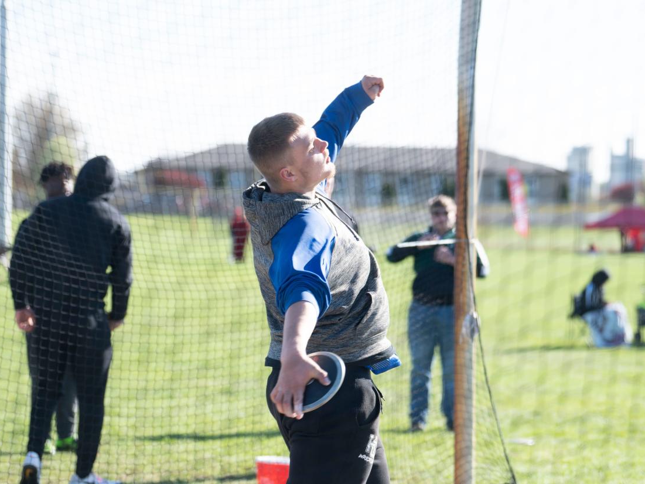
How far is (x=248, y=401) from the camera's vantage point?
11.9 m

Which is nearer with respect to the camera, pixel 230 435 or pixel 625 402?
pixel 230 435

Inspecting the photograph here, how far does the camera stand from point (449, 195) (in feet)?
44.5

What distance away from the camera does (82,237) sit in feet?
24.7

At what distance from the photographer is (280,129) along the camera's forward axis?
3.92m

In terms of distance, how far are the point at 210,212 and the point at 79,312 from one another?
15.7 ft

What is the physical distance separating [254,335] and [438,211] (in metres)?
7.15

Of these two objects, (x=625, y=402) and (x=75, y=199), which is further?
(x=625, y=402)

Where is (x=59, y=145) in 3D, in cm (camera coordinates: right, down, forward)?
(-151, -55, 820)

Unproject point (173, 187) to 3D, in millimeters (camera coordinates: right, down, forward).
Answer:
(-1108, -408, 10661)

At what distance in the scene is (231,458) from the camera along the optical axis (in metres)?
8.83

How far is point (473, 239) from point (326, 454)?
8.73 ft

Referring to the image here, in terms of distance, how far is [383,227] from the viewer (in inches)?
410

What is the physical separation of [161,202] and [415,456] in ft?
8.62

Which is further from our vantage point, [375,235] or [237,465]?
[375,235]

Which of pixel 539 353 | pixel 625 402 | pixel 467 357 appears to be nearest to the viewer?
pixel 467 357

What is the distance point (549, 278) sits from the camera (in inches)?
1519

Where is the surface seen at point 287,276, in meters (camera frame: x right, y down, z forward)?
(-0.08, 0.08, 3.46)

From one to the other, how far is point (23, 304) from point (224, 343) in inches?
378

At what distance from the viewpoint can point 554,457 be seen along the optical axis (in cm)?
905

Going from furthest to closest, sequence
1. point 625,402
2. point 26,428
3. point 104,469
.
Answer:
1. point 625,402
2. point 26,428
3. point 104,469

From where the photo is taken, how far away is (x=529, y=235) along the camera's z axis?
6459cm

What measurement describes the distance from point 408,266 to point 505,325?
12034 millimetres
